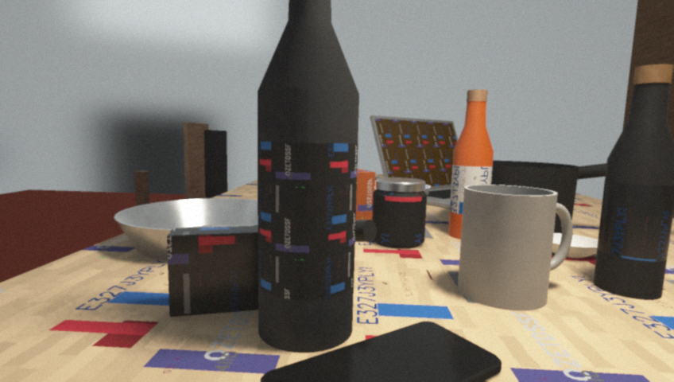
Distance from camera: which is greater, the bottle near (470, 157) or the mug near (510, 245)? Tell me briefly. The bottle, by depth.
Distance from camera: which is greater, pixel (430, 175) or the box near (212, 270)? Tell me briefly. Pixel (430, 175), by depth.
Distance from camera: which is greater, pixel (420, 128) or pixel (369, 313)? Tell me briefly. Pixel (420, 128), by depth.
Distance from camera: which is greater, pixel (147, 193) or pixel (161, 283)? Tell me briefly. Pixel (147, 193), by depth.
